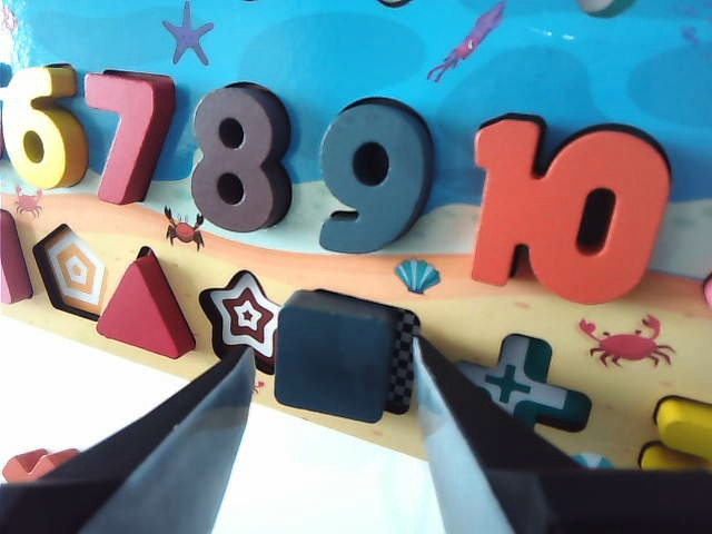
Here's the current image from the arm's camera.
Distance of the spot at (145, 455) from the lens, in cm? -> 6 centimetres
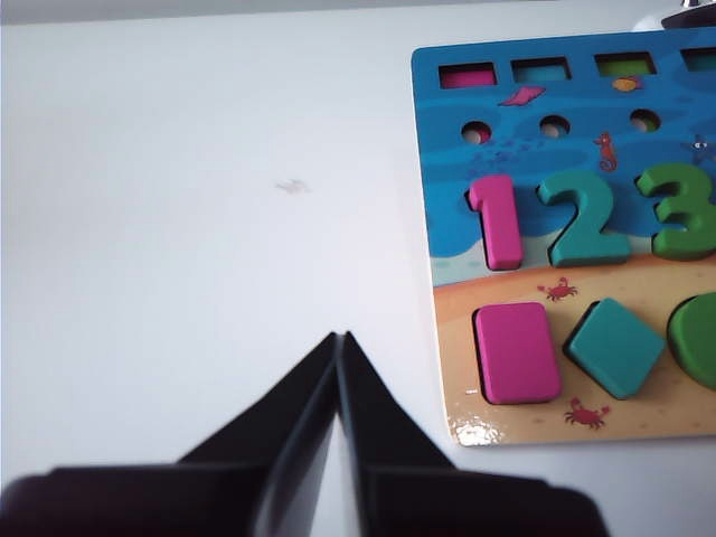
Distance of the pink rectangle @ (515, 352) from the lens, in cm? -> 18 centimetres
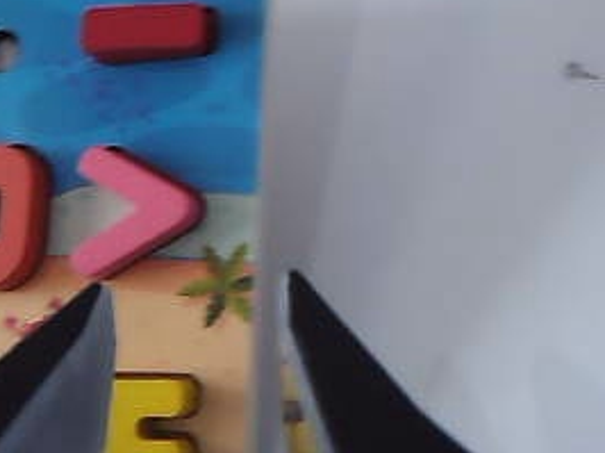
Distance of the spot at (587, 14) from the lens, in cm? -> 30 centimetres
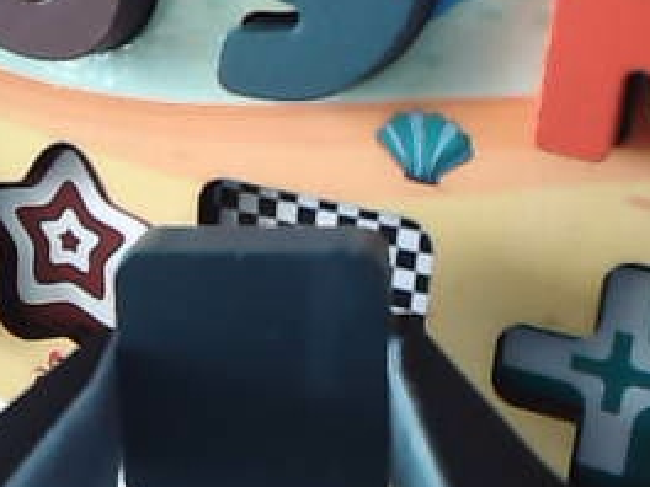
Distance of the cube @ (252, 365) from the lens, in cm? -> 11 centimetres
